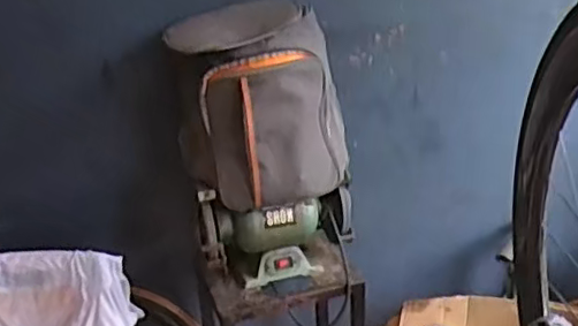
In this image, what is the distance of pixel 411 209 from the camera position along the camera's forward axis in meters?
1.650

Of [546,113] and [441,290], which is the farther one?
[441,290]

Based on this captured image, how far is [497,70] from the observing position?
1.581 metres

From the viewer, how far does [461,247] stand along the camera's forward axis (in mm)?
1692

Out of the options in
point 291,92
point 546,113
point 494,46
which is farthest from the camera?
point 494,46

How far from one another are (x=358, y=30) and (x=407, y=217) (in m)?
0.454

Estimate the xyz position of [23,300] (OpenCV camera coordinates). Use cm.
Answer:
(-50.2, 25.9, 135.0)

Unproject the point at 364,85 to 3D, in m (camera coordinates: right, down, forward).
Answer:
(0.163, -0.167, 1.539)

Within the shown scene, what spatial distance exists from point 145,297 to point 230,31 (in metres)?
0.638

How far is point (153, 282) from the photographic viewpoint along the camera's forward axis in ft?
5.401

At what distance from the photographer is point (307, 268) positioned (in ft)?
4.584

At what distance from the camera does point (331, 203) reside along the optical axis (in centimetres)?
136.4

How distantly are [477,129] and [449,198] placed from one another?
173mm

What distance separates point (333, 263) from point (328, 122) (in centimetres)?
29.1

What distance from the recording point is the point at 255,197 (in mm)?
1288

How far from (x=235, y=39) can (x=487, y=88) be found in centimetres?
63.4

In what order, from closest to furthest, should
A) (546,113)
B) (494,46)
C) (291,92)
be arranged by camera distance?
1. (546,113)
2. (291,92)
3. (494,46)

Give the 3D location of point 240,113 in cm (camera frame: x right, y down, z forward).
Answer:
(-8.6, -8.7, 126.0)

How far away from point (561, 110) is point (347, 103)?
0.805m

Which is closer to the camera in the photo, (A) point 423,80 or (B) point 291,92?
(B) point 291,92

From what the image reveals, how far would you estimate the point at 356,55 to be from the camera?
4.947ft

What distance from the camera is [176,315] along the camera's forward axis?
163.9 cm
